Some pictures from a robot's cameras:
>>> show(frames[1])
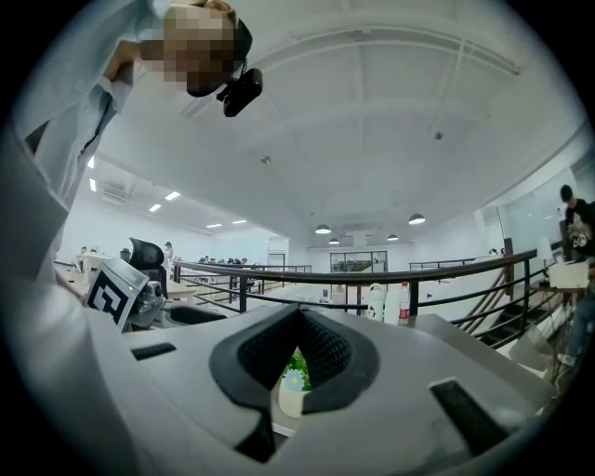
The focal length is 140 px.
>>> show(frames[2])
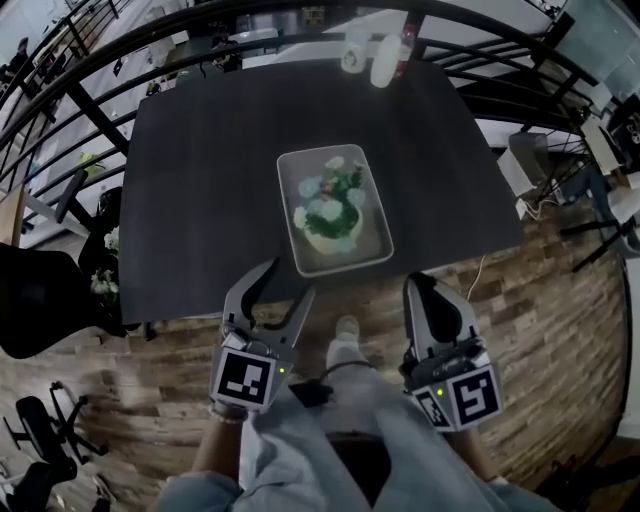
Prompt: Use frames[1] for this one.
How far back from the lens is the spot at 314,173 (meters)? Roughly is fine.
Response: 3.7 m.

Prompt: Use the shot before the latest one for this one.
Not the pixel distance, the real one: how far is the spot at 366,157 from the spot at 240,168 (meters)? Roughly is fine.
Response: 3.1 m.

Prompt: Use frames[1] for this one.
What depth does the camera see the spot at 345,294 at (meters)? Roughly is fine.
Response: 8.0 m.

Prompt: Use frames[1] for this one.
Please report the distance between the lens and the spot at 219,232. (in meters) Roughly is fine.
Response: 7.5 m.

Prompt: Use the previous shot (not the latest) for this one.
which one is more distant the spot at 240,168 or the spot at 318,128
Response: The spot at 240,168.

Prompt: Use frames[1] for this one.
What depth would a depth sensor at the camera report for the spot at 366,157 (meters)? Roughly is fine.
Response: 3.0 m.

